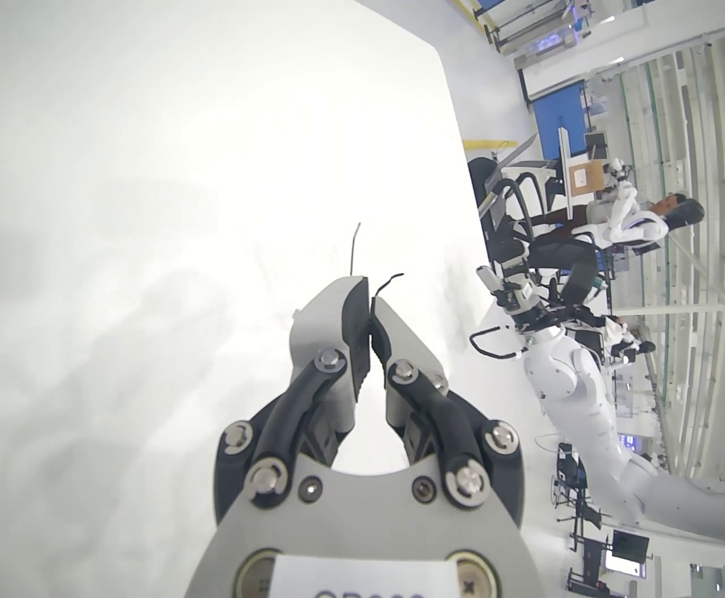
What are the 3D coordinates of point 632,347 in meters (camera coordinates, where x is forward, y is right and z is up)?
(3.744, 3.845, -0.713)

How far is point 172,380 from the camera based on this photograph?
16.9 cm

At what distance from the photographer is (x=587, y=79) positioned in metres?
3.807

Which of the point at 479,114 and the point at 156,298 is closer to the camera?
the point at 156,298

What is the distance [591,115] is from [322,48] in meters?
6.082

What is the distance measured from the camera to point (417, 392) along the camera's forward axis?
8.2 centimetres

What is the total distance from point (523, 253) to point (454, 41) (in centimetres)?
306.7

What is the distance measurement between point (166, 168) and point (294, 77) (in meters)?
0.172

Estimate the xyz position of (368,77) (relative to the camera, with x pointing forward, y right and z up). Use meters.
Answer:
(0.357, -0.002, 0.302)

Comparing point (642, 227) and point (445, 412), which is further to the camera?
point (642, 227)

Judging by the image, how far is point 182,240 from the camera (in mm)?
180

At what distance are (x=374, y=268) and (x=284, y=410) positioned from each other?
11.01 inches

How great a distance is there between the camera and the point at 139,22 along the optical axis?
16.0 cm

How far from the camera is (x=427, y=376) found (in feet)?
0.297

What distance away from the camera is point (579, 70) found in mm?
3630

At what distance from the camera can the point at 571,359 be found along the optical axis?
445 mm

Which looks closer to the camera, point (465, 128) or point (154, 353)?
point (154, 353)

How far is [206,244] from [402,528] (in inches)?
8.10

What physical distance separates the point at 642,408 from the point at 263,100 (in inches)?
270.70

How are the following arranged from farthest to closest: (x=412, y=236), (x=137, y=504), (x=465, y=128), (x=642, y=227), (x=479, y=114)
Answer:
(x=479, y=114) > (x=465, y=128) > (x=642, y=227) > (x=412, y=236) > (x=137, y=504)

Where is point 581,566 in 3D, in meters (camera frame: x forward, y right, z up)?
(4.242, 3.761, -4.766)

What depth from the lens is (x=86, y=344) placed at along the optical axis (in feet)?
0.455

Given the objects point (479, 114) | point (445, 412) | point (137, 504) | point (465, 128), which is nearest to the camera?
point (445, 412)
